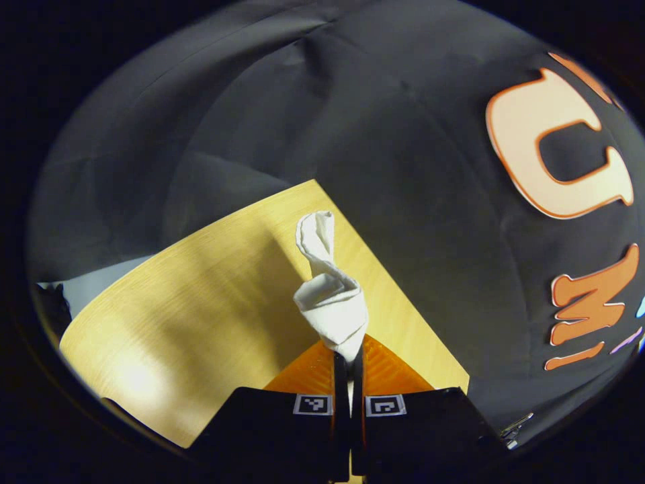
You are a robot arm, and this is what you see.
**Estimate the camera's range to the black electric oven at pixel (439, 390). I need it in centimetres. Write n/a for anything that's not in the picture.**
n/a

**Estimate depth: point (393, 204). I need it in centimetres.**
45

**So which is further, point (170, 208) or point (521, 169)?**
point (170, 208)

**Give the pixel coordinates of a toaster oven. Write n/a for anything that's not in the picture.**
n/a

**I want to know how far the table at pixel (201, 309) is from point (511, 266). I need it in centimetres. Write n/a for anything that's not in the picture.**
56

